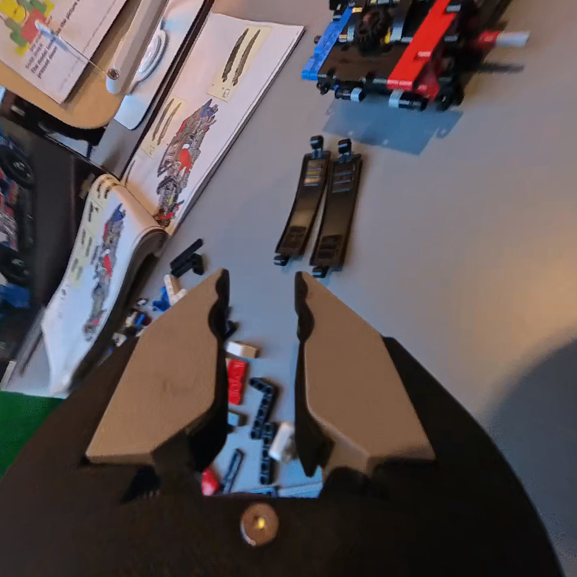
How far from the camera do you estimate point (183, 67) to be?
1.483 feet

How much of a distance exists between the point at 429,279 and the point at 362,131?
12.8 centimetres

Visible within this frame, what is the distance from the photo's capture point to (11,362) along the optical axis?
528mm

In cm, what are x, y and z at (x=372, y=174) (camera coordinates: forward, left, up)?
(23.3, -5.7, 7.9)

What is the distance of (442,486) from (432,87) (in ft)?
0.683

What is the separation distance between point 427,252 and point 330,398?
0.488 feet

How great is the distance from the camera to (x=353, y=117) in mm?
256

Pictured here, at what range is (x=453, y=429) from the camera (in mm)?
70

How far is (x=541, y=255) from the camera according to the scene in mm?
167

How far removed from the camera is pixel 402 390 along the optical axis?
0.079m

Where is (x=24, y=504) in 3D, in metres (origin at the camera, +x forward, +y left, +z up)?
(0.050, 0.046, -0.038)

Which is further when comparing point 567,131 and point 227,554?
point 567,131

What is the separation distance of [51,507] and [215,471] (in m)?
0.209

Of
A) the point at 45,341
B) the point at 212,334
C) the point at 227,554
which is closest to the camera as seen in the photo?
the point at 227,554

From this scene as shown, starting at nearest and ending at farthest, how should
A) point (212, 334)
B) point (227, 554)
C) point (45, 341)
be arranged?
point (227, 554), point (212, 334), point (45, 341)

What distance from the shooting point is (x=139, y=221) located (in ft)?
1.120

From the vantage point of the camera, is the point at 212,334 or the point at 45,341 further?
the point at 45,341

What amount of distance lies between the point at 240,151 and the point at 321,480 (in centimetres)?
29.8

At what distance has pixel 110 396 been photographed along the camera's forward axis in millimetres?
71

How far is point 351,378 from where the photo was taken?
8.1 centimetres

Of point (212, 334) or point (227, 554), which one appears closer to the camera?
point (227, 554)

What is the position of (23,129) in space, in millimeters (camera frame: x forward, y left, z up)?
(405, 355, 211)

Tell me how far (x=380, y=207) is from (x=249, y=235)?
0.116 metres
